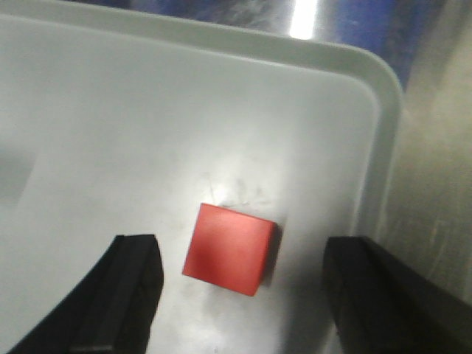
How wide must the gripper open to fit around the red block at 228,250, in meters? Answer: 0.037m
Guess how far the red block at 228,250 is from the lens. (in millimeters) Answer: 173mm
